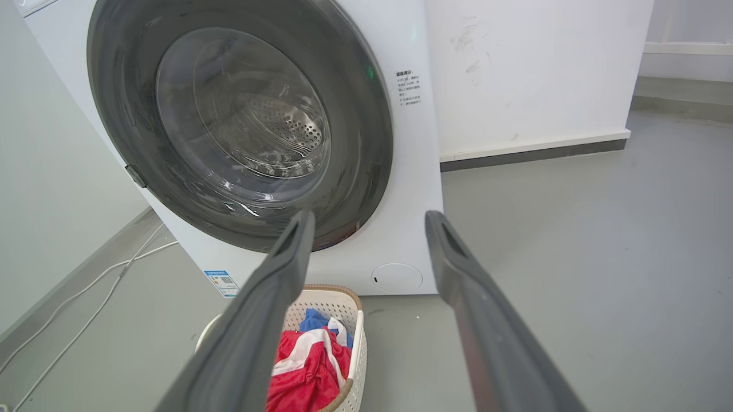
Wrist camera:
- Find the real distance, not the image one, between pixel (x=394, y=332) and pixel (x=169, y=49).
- ~67 centimetres
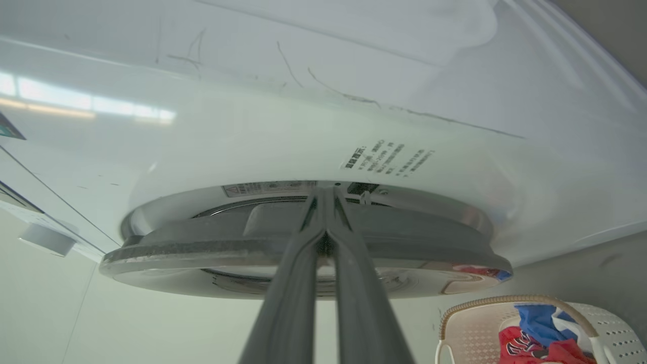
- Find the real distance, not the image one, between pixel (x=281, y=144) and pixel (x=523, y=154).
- ~16 centimetres
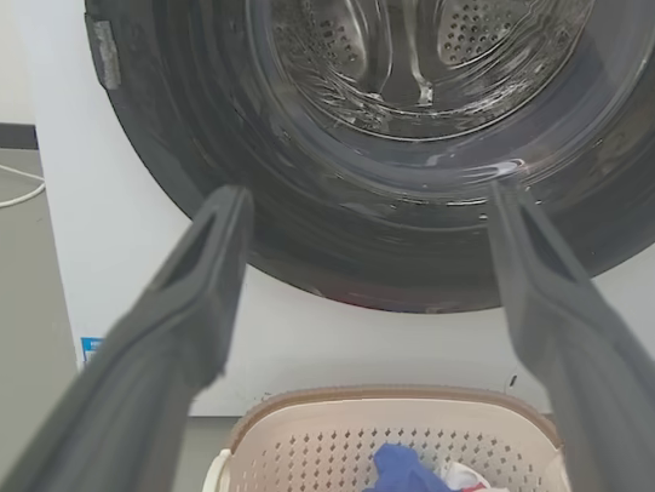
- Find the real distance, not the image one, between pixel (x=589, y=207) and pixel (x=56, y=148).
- ~42 centimetres
